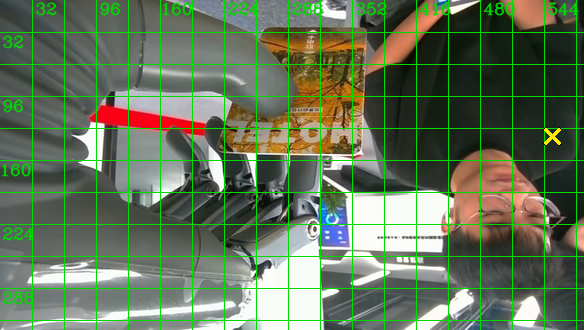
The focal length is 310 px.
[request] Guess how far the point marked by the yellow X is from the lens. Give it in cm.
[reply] Judging by eye, the point marked by the yellow X is 62 cm from the camera.
